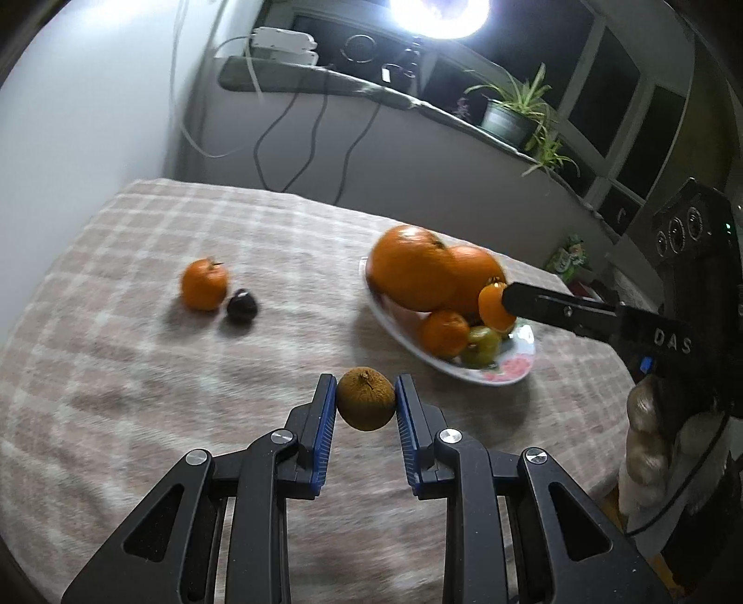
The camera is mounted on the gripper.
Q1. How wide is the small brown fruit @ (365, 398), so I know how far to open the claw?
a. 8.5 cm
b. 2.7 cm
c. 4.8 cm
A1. b

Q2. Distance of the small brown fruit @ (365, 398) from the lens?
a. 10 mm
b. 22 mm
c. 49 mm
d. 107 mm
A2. d

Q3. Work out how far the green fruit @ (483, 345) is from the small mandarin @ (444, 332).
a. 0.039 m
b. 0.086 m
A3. a

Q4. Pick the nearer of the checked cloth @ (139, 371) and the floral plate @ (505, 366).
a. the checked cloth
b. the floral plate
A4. a

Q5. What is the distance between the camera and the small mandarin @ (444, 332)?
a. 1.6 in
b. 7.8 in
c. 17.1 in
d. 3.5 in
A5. b

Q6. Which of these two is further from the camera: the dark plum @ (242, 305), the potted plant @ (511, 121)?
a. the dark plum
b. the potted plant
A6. b

